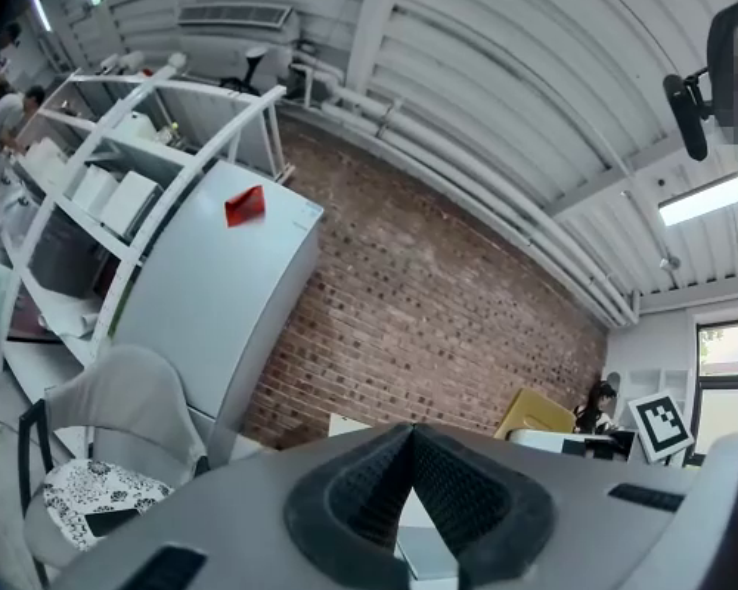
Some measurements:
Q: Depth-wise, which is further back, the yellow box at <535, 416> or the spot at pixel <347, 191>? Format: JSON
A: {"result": "spot at pixel <347, 191>"}
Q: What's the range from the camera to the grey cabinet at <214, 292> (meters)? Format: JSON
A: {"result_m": 0.72}
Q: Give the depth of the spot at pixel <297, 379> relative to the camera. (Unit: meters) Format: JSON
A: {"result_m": 1.28}
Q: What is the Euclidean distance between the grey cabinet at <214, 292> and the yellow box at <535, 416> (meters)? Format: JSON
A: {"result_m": 0.91}
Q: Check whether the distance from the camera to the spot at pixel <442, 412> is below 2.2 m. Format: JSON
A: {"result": true}
